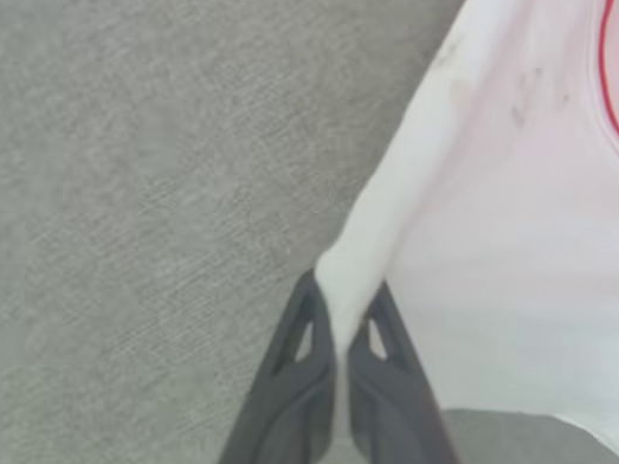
- Which object has the greater depth, the spot at (346, 25) or the spot at (549, 333)?
- the spot at (346, 25)
- Is the spot at (282, 84) less than 9 cm from the camera? (Y/N)
- N
- Estimate how far from the lens the spot at (198, 42) is.
- 20.1 cm
